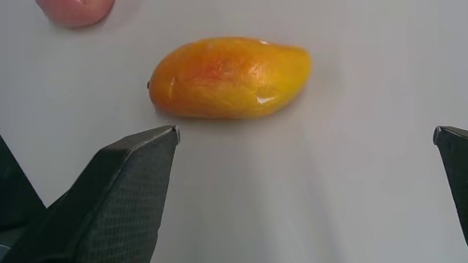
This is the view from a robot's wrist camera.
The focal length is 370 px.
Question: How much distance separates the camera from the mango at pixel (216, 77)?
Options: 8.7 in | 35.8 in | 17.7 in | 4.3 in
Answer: 8.7 in

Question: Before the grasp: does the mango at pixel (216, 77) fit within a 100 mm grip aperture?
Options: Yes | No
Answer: Yes

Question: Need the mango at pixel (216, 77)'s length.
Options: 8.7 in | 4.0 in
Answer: 4.0 in

